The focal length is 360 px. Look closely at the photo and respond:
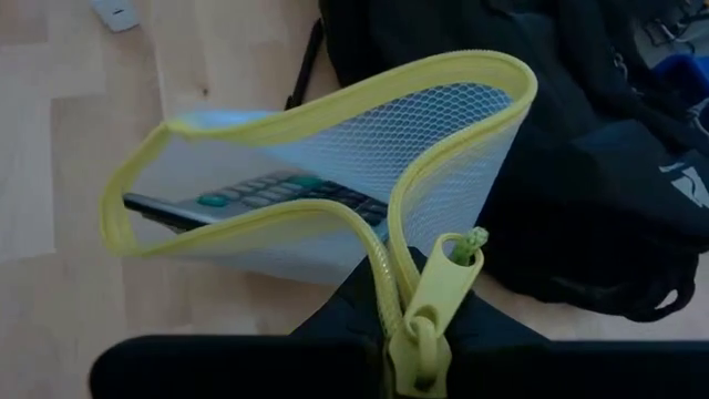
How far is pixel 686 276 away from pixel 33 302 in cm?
47.3

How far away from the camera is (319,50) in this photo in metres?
0.373

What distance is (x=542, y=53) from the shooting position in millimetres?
348

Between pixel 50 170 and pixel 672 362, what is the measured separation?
0.371m

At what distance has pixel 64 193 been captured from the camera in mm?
279

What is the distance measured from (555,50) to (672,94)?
11.7cm

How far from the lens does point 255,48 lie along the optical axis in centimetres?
35.9

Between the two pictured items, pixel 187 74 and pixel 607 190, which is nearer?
pixel 607 190

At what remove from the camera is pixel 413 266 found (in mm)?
88

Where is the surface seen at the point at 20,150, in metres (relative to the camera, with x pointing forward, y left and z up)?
(0.284, 0.266, 0.040)

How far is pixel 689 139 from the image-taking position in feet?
0.969

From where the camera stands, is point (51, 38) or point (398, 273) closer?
point (398, 273)

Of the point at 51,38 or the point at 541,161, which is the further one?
the point at 51,38

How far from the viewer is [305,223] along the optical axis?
0.123 metres

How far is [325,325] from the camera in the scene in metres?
0.061

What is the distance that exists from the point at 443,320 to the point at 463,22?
1.145 ft

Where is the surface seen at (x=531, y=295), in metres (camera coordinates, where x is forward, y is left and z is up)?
(0.300, -0.147, -0.079)

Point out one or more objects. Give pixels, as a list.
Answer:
- calculator (266, 194)
